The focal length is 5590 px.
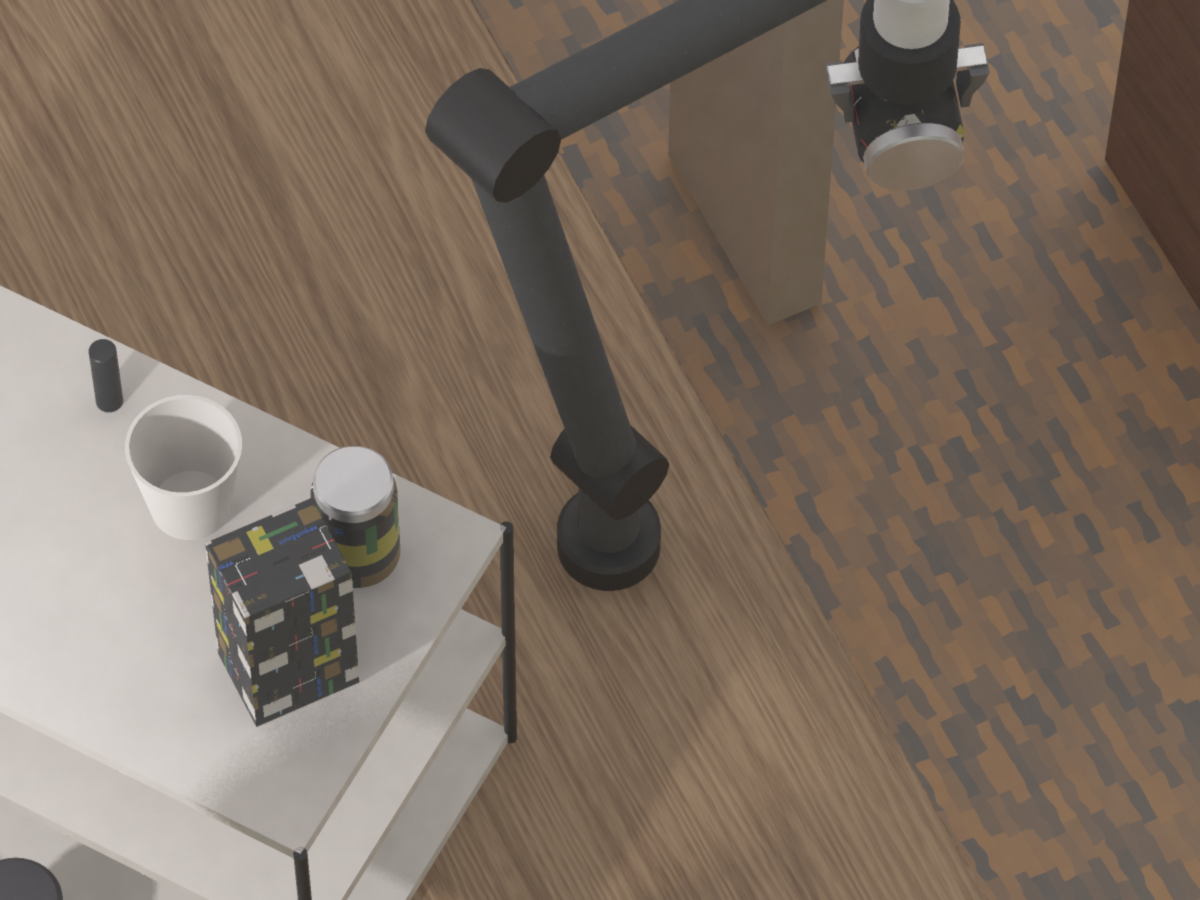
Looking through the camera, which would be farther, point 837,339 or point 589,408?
point 837,339

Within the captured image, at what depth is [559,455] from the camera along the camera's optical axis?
4.315 meters

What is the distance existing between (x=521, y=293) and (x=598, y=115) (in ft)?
0.665

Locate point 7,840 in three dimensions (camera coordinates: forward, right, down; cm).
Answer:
(429.9, -45.6, 30.0)

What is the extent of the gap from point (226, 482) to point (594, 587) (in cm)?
50.7

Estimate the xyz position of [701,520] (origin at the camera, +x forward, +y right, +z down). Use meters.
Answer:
(4.458, 0.081, 0.056)

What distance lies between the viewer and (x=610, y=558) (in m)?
4.401

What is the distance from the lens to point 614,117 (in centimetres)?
568.5

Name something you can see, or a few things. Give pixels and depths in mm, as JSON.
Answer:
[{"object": "cylinder", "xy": [105, 375], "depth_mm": 4068}, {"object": "box", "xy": [283, 611], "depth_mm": 3861}]

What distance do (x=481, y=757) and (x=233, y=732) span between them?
393 mm

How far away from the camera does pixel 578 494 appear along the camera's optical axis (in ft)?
14.536

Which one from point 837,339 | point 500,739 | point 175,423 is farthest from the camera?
point 837,339

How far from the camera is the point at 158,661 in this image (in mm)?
4012

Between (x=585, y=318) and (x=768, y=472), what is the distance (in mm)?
1444

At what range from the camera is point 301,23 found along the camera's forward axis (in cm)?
469.5

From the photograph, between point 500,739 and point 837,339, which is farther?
point 837,339

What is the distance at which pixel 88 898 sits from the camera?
427.5cm

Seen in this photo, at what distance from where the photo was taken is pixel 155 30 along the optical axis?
4691 millimetres
